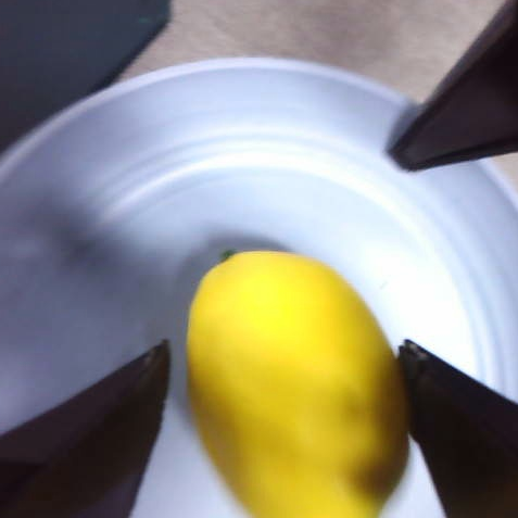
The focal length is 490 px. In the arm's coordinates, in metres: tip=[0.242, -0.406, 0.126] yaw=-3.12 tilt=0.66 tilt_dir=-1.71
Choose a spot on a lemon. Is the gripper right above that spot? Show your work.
Lemon: pixel (294, 381)
Where the gripper would land: (290, 376)
Gap right in the image ≈ -0.002 m
Gap up in the image ≈ -0.002 m
Image right, in the arm's axes = (cos(yaw), sin(yaw)) = (cos(-3.12), sin(-3.12)) = (-1.000, -0.022)
Image up, in the arm's axes = (-sin(yaw), cos(yaw)) = (0.022, -1.000)
Move = gap right × image right + gap up × image up = -0.002 × (-1.000, -0.022) + (-0.002) × (0.022, -1.000) = (0.002, 0.002) m
New position = tip + move = (0.242, -0.406) + (0.002, 0.002) = (0.244, -0.404) m
Length of the move = √(0.002² + 0.002²) = 0.003 m
Lined up (within 0.02 m)? 0.003 < 0.02, so yes
